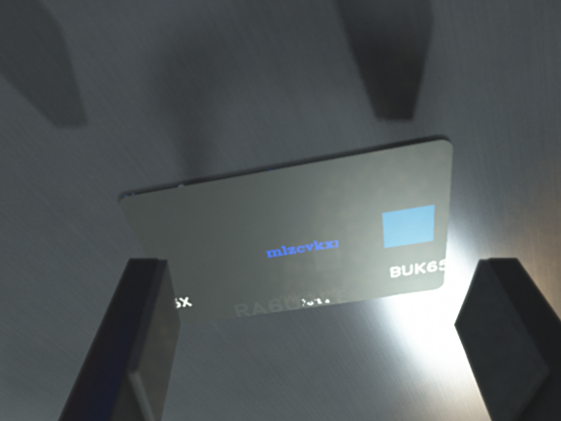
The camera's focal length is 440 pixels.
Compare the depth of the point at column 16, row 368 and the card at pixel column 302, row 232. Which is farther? the point at column 16, row 368
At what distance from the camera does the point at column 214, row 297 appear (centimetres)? 13.9 centimetres
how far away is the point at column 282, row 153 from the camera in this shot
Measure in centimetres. 10.8 centimetres
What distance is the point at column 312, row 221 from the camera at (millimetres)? 121 millimetres
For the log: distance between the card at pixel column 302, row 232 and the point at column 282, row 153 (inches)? 1.0 inches
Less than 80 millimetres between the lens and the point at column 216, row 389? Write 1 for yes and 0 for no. 0
